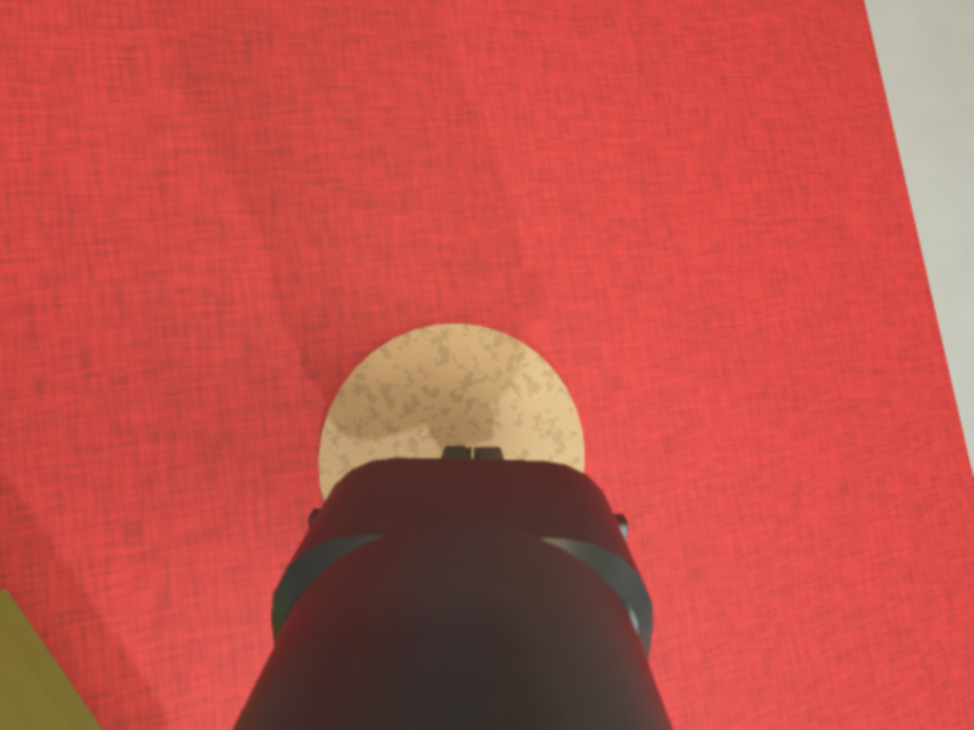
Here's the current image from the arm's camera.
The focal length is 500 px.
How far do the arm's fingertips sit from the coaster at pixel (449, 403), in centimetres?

2.2 cm

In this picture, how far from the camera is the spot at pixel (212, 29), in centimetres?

18.5 cm

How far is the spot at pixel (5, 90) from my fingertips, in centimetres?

20.1 cm

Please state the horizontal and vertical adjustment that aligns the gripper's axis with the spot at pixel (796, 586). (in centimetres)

Right: 14.3 cm / down: 7.4 cm

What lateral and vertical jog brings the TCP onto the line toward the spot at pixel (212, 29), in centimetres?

Left: 9.7 cm / up: 15.1 cm

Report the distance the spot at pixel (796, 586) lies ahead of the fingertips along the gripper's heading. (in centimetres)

2.2 cm

